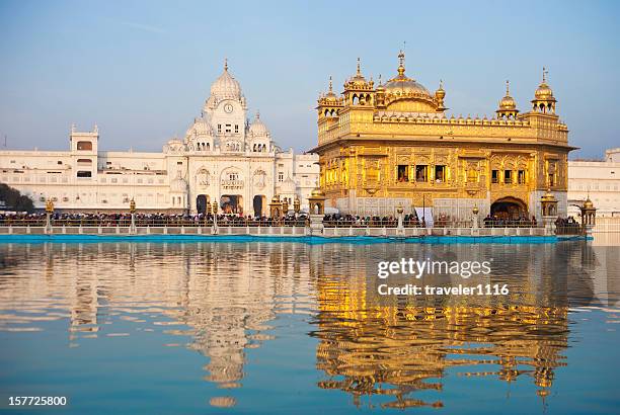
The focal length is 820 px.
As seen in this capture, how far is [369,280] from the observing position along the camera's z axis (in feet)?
63.5

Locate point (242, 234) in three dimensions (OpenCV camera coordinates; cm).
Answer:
(-325, 130, 3981)

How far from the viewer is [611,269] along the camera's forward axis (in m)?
24.0

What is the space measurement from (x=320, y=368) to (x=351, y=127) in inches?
1384

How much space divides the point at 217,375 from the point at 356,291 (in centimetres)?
821

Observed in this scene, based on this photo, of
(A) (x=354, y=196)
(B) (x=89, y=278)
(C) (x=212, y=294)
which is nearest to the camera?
(C) (x=212, y=294)

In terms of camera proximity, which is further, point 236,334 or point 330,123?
point 330,123

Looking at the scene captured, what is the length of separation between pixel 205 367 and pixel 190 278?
10.1m

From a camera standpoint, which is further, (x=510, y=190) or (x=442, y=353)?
(x=510, y=190)

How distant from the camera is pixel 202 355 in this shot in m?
10.1

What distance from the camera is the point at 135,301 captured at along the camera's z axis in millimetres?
15031

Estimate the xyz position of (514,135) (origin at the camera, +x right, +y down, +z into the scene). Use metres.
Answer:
(11.48, -4.07, 46.38)

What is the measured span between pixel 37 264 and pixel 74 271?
285cm

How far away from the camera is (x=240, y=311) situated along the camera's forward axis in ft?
45.2

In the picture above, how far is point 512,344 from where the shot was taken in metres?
10.9

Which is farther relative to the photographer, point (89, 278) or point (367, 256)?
point (367, 256)

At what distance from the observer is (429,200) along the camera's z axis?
4503 centimetres

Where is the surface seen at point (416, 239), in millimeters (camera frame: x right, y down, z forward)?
(5093, 1521, 39281)

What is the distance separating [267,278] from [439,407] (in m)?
12.0

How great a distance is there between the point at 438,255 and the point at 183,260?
9.22 m

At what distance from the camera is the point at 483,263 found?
25.7m

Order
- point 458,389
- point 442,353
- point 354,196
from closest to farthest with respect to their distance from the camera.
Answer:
1. point 458,389
2. point 442,353
3. point 354,196

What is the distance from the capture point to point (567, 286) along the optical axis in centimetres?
1856
